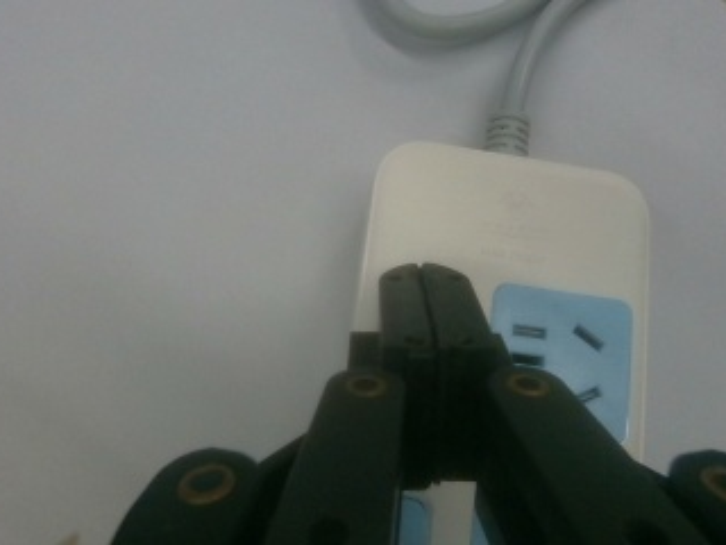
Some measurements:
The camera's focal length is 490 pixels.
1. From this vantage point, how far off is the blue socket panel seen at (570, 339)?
about 4.5 inches
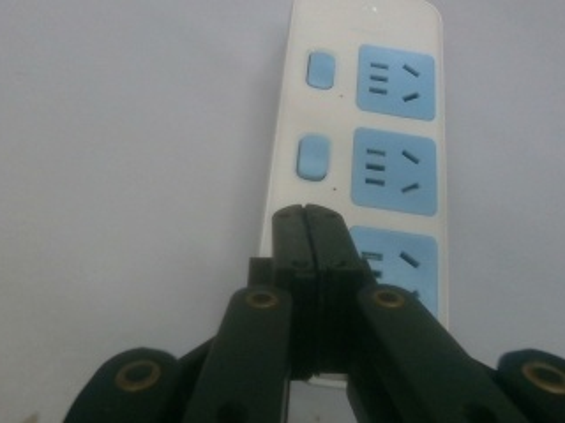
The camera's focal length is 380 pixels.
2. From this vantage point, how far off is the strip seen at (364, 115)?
about 6.3 inches
